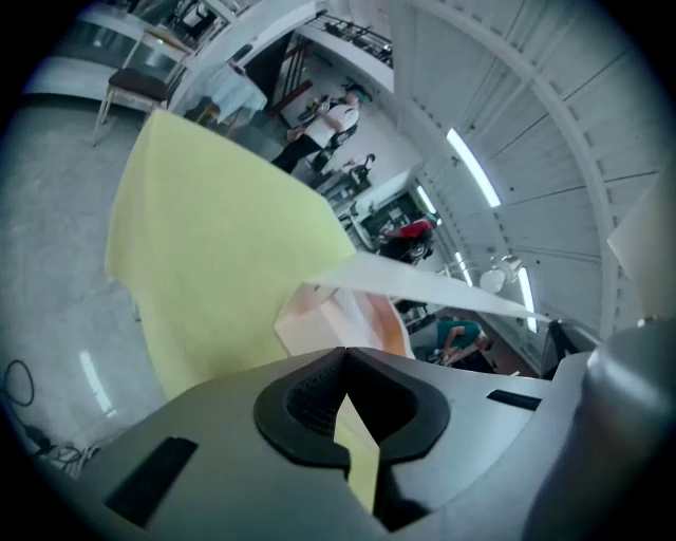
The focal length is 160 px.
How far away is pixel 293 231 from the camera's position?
0.304 m

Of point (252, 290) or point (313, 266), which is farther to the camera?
point (313, 266)

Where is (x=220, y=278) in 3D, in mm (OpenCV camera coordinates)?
(-125, 10, 140)

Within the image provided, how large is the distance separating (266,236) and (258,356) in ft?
0.555

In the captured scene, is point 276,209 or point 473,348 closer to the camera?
point 276,209

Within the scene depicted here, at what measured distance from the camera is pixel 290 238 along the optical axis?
11.36 inches

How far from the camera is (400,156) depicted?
3.422 m

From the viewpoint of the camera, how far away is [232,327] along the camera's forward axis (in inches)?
5.17

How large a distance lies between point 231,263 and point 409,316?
6521mm

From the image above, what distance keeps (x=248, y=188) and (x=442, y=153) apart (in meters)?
3.912

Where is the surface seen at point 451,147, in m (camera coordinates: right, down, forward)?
(1.950, -2.189, 2.129)

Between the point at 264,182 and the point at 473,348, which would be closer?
the point at 264,182

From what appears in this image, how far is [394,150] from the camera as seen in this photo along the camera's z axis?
3.412 meters

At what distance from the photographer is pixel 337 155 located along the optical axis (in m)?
3.705

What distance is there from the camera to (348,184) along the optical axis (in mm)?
3255

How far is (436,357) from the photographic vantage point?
5.651 feet

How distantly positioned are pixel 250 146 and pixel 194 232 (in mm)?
2644

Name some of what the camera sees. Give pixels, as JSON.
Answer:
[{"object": "folder", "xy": [343, 318]}]
